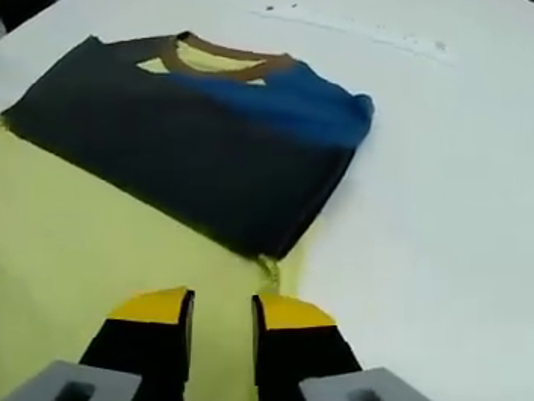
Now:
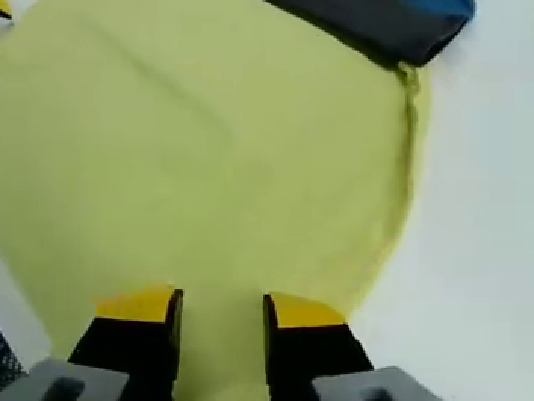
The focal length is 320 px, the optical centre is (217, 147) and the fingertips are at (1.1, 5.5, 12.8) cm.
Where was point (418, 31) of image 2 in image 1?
[292, 187]
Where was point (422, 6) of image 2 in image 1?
[300, 143]
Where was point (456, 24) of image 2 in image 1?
[344, 158]
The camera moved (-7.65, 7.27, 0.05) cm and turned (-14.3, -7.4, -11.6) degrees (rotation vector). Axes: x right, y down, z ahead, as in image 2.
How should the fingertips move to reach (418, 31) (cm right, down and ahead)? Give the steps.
Match in image 1: (292, 187)
Lens distortion: too large to triangulate
Estimated depth ~ 18.2 cm
Right of the camera ~ 14.1 cm
Down from the camera ~ -8.2 cm
From the fingertips = (right, down, depth) - fingertips = (14.1, -8.2, 18.2) - (1.1, 5.5, 12.8) = (13.0, -13.7, 5.4) cm
Between the fingers? no
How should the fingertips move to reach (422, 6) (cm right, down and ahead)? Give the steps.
Match in image 1: (300, 143)
Lens distortion: too large to triangulate
Estimated depth ~ 20.1 cm
Right of the camera ~ 16.6 cm
Down from the camera ~ -11.4 cm
From the fingertips = (right, down, depth) - fingertips = (16.6, -11.4, 20.1) - (1.1, 5.5, 12.8) = (15.5, -16.9, 7.3) cm
Between the fingers? no
